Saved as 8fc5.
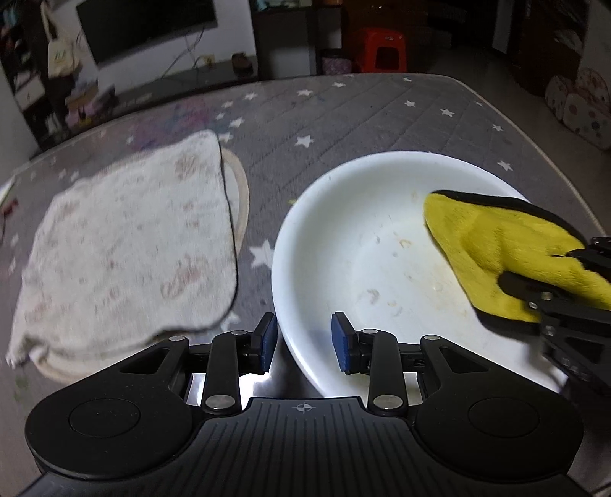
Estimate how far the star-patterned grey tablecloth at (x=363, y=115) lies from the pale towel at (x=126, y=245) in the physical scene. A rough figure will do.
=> Straight line: 13 inches.
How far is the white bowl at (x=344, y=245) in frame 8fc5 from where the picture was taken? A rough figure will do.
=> It's 8 inches away.
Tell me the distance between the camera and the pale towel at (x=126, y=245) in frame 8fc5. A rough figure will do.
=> The pale towel at (x=126, y=245) in frame 8fc5 sits about 10 inches away.
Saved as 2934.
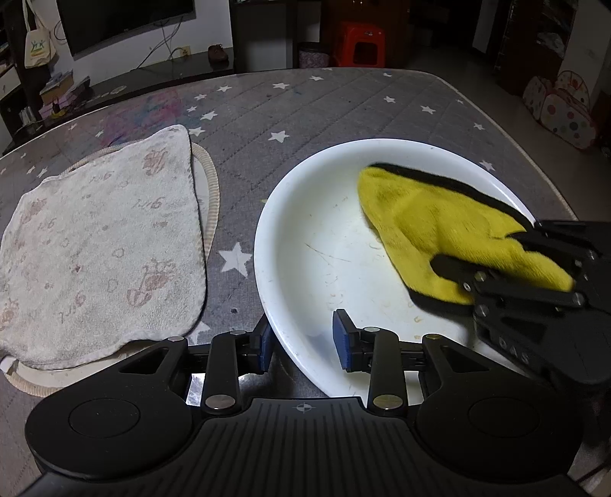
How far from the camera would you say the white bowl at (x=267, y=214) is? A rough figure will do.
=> 7 inches or so.
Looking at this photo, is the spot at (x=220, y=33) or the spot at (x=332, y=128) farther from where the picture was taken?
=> The spot at (x=220, y=33) is deeper.
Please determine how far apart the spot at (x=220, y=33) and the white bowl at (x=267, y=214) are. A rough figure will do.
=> About 85 inches apart.
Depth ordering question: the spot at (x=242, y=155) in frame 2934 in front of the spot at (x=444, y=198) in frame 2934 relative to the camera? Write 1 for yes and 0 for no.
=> 0
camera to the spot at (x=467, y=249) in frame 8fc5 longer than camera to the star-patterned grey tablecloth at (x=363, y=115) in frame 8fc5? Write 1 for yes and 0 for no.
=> 0
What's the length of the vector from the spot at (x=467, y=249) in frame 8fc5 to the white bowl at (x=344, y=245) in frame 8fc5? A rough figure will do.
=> That's roughly 4 inches.
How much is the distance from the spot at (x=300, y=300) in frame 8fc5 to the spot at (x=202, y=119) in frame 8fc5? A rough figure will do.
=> About 14 inches, straight-line.
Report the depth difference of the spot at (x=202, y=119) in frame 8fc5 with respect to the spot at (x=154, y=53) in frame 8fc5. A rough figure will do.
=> Approximately -46 inches.
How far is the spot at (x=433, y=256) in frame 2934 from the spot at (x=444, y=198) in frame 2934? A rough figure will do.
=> The distance is about 2 inches.
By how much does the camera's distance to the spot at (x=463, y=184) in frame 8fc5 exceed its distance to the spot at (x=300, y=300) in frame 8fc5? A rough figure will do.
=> by 2 inches
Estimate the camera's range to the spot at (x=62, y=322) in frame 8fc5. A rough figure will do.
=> About 8 inches.
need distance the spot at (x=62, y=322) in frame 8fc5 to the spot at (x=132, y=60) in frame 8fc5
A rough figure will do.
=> About 91 inches, straight-line.
